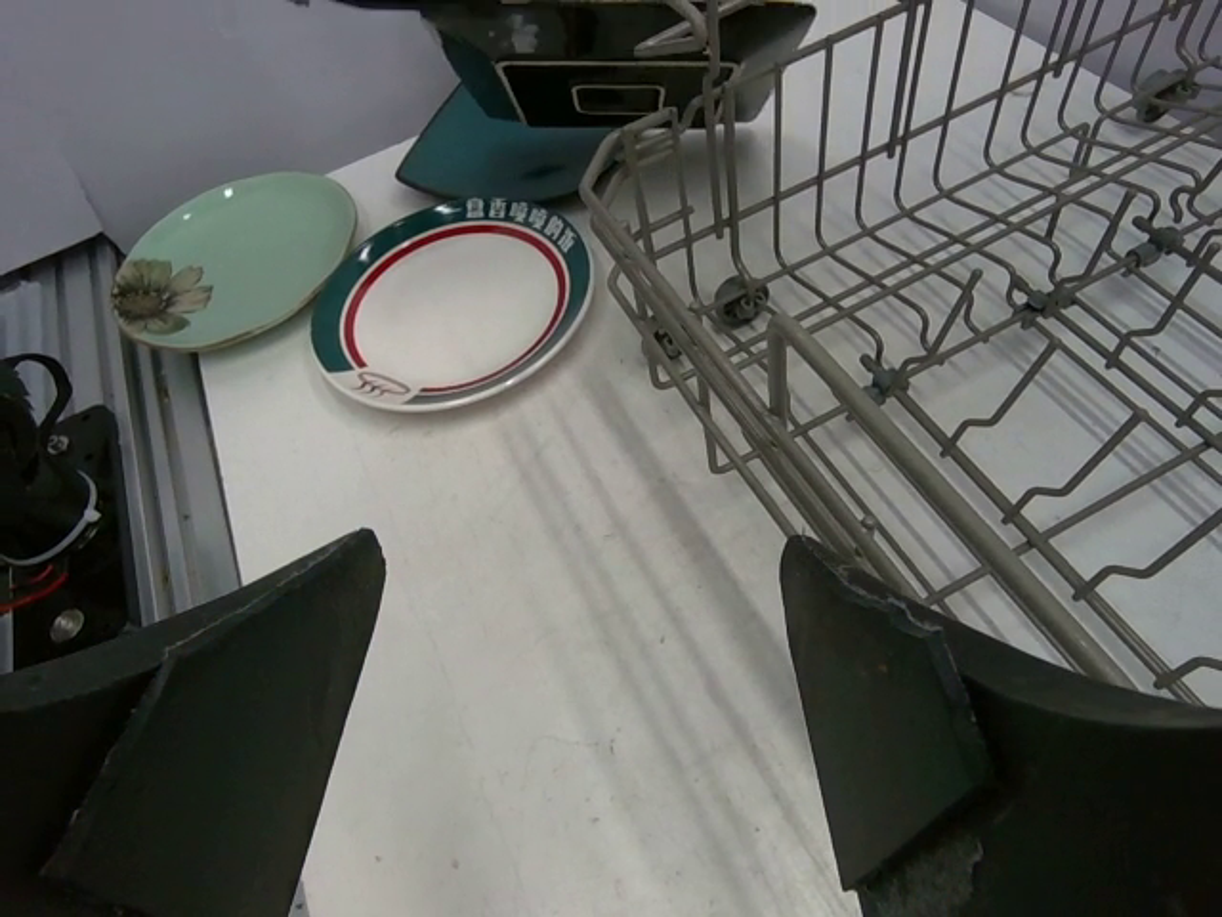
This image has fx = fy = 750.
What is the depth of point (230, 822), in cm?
9.0
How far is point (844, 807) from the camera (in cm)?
11.2
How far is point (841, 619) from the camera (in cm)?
11.4
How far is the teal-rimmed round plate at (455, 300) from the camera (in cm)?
51.1
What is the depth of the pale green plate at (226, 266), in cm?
56.4
